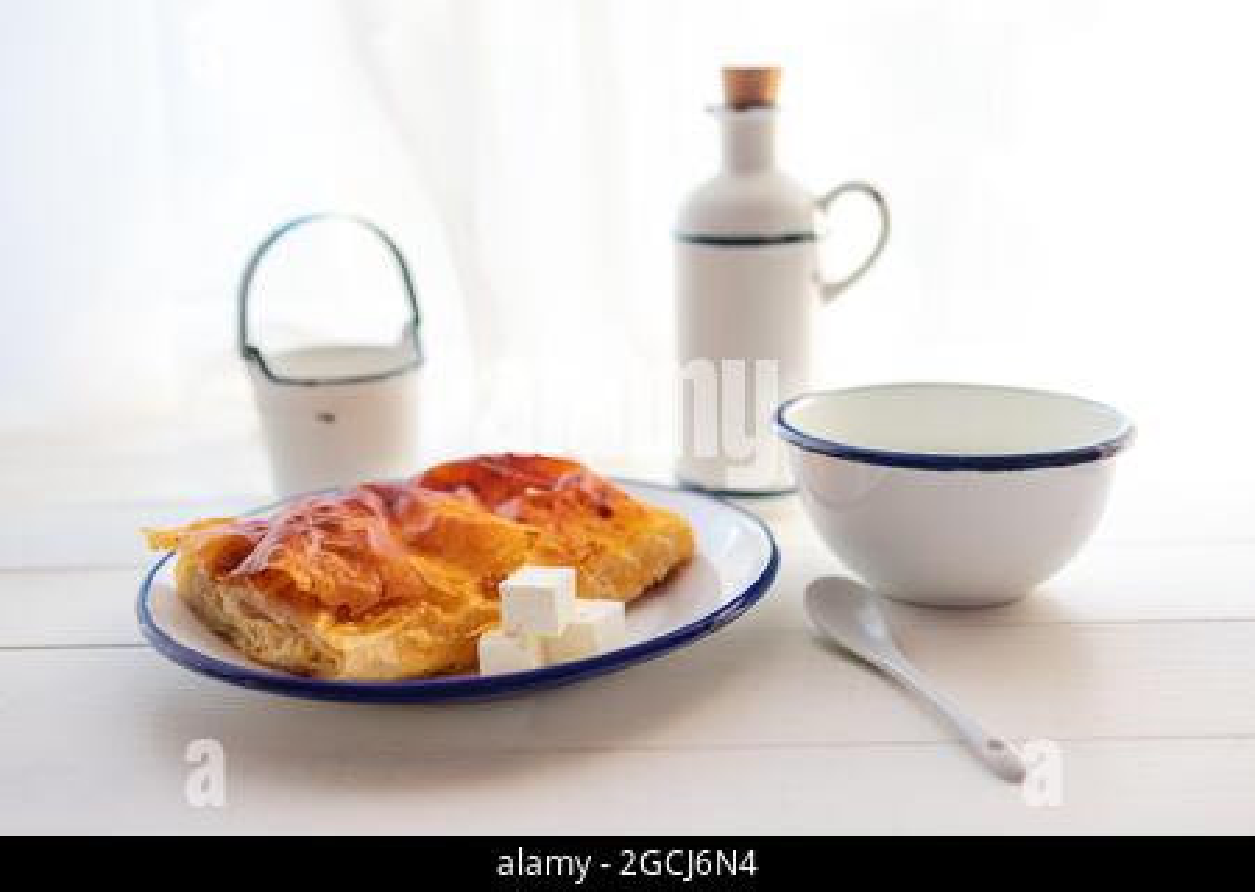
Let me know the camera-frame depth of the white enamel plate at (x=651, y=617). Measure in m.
Around 0.763 m.

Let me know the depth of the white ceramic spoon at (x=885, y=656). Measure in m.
Around 0.730 m.

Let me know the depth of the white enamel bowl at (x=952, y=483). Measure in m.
Around 0.729 m.

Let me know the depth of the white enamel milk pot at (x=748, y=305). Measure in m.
Around 0.919 m.

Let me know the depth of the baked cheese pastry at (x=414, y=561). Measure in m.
Around 0.730 m.

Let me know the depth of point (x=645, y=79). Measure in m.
Around 1.079 m.

